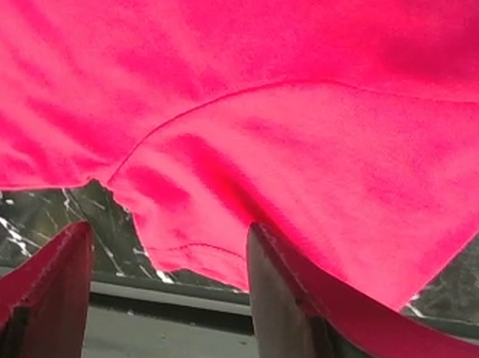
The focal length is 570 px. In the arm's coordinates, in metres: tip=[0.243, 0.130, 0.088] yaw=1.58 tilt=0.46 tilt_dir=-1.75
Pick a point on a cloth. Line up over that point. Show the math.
Cloth: at (302, 19)
Spot straight below the gripper: (269, 68)
Offset right in the image ≈ 0.009 m
Offset up in the image ≈ 0.023 m
Image right, in the arm's axes = (cos(yaw), sin(yaw)) = (cos(1.58), sin(1.58)) = (-0.009, 1.000)
Image up, in the arm's axes = (-sin(yaw), cos(yaw)) = (-1.000, -0.009)
Move = offset right · image right + offset up · image up = 0.009 · (-0.009, 1.000) + 0.023 · (-1.000, -0.009) = (-0.023, 0.009) m
New position = tip + move = (0.243, 0.130) + (-0.023, 0.009) = (0.220, 0.139) m
Distance to move = √((-0.023)² + 0.009²) = 0.025 m
Lined up before moving (within 0.02 m)? 0.025 ≥ 0.02, so no
